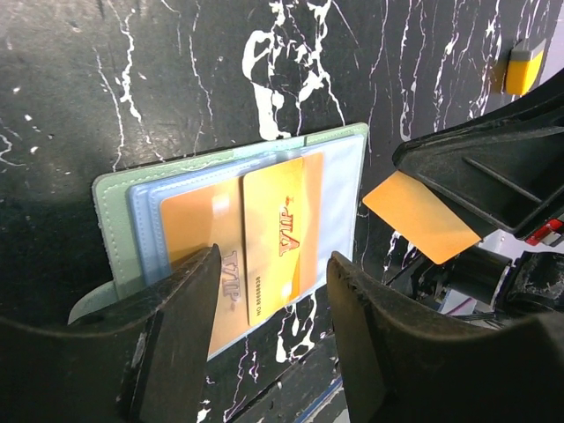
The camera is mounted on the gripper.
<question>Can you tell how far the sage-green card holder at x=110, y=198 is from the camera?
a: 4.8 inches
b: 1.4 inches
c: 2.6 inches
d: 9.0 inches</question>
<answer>a</answer>
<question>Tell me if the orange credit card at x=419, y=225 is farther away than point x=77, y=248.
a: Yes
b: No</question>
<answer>a</answer>
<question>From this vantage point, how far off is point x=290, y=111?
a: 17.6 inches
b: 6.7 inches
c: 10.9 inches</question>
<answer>b</answer>
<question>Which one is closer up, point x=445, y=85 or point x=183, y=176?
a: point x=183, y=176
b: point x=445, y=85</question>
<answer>a</answer>
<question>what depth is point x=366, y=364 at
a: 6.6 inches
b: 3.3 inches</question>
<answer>b</answer>
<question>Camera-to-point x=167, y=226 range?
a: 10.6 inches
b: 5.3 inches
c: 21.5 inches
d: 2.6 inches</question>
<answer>b</answer>
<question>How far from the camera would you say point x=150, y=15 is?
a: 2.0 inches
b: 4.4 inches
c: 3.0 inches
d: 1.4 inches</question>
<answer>b</answer>
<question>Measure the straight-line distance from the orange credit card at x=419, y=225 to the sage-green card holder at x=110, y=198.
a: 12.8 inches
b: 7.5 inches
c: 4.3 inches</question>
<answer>b</answer>
